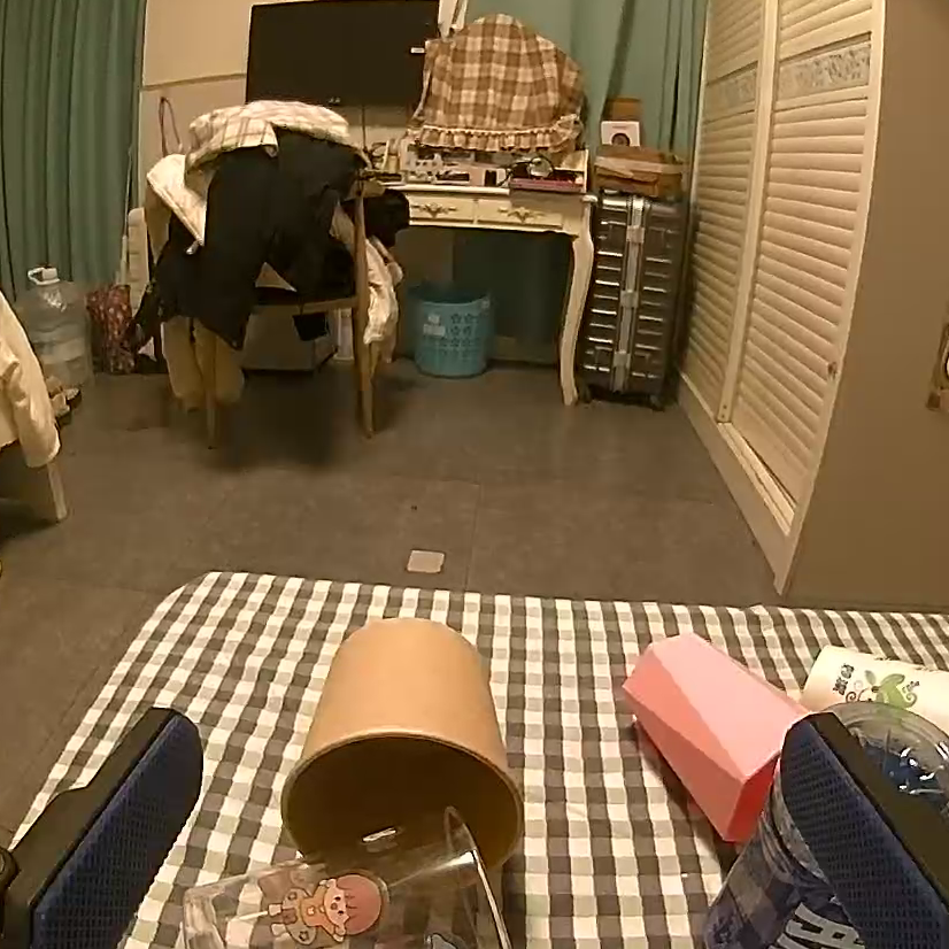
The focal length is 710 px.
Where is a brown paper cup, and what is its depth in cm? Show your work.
Position in the image: (403, 742)
Edge pixels: (308, 734), (504, 746)
Size in the image = √((504 - 308)² + (746 - 734)²) = 196 px
Actual size ≈ 6.7 cm
Depth = focal length · actual size / size in the image = 710 · 6.7 / 196 = 24.3 cm
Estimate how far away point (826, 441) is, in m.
1.204
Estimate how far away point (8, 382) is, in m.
1.178
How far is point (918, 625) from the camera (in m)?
0.427
